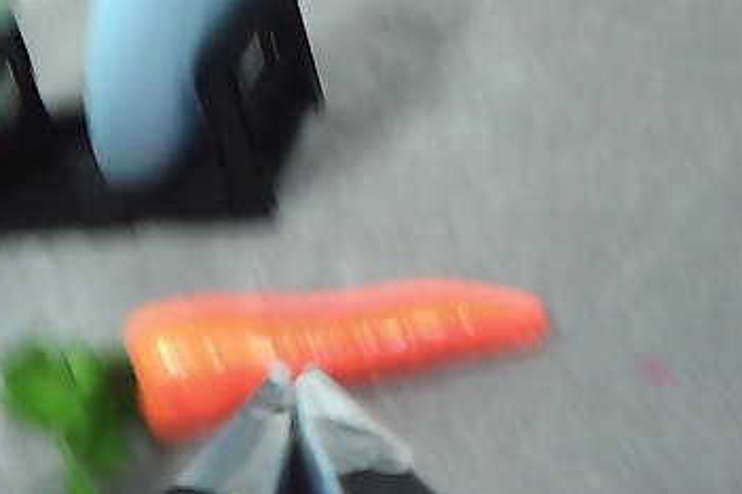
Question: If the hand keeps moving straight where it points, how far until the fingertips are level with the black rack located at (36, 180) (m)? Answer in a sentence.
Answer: The axial distance from the jaws to the black rack located at (36, 180) is 0.356 m.

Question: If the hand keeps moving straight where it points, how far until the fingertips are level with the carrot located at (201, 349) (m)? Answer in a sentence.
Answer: The axial distance from the jaws to the carrot located at (201, 349) is 0.157 m.

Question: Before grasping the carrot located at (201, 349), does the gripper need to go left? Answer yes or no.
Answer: Yes.

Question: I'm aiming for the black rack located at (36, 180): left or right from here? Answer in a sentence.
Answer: Compared with the jaws, the black rack located at (36, 180) is off to the left.

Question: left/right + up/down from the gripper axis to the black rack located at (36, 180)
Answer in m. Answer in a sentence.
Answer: The alignment correction needed for the black rack located at (36, 180) in the gripper's frame is 0.135 m left and 0.092 m down.

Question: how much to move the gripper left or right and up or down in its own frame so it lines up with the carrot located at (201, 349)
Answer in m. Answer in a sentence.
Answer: In the tool frame, pointing the fingers straight at the carrot located at (201, 349) calls for a shift of 0.030 m left and 0.080 m down.

